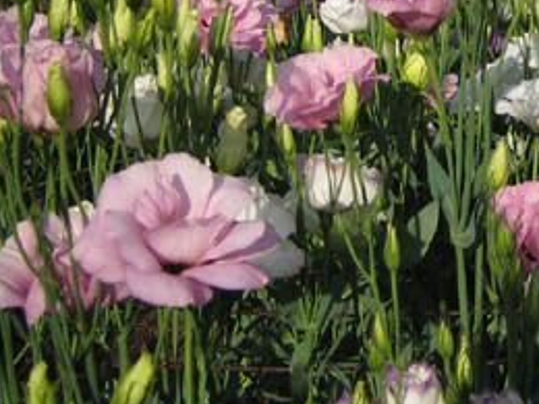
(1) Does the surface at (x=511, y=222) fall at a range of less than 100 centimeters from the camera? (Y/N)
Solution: Y
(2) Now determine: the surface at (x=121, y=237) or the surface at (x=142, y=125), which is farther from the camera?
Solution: Farther: the surface at (x=142, y=125)
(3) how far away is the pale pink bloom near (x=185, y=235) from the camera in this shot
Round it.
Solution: Approximately 63 centimeters.
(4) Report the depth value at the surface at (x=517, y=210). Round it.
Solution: Depth: 71 centimeters.
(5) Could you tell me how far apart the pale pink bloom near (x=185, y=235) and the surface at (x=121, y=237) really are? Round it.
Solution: Roughly 2 centimeters.
